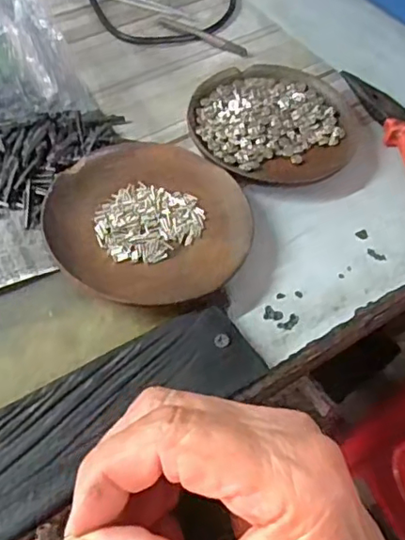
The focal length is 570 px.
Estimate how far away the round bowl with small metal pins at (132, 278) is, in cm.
32.9
